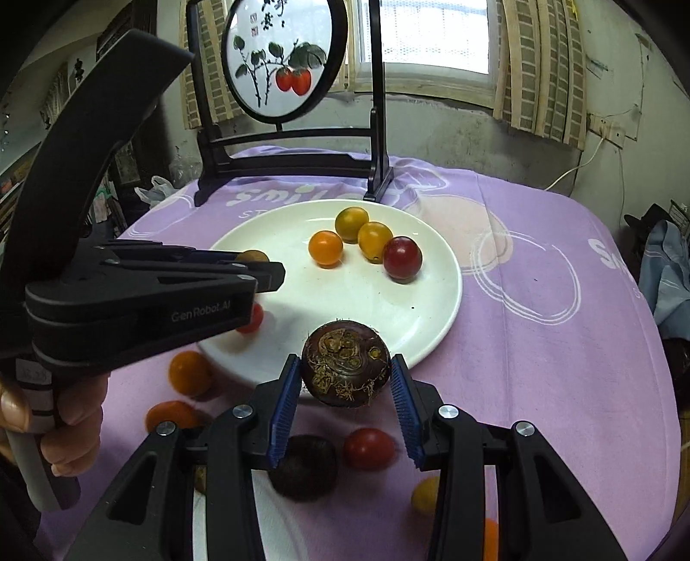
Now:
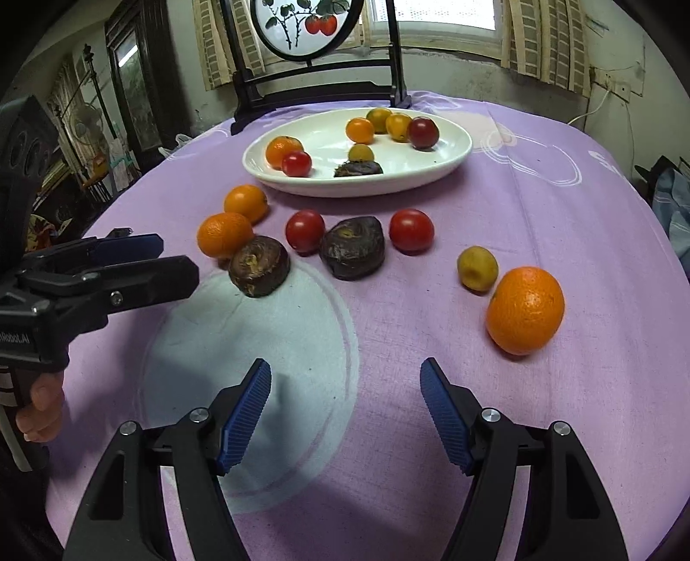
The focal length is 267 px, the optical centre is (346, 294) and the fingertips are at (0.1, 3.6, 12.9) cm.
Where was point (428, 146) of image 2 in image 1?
[407, 278]
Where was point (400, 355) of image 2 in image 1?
out of view
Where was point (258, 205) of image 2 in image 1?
[202, 379]
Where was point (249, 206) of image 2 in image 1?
[193, 382]
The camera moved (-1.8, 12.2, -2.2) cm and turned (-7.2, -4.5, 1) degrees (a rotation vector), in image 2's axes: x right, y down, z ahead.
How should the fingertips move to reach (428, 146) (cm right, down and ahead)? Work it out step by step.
Same point in image 1: (407, 278)
Lens distortion: too large to triangulate
Estimated depth ~ 26.0 cm
Right of the camera ~ 9.3 cm
Down from the camera ~ -16.9 cm
Offset = (right, down, depth) - fingertips = (9.3, -16.9, 26.0) - (0.1, 3.6, 12.9) = (9.2, -20.5, 13.1) cm
Is that point where the fingertips would close? no
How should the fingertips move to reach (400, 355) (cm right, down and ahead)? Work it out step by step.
Same point in image 1: out of view, so can't triangulate
Estimated depth ~ 13.4 cm
Right of the camera ~ 2.8 cm
Down from the camera ~ 3.2 cm
Offset = (right, down, depth) - fingertips = (2.8, 3.2, 13.4) - (0.1, 3.6, 12.9) = (2.7, -0.4, 0.5) cm
Is that point where the fingertips would close? maybe
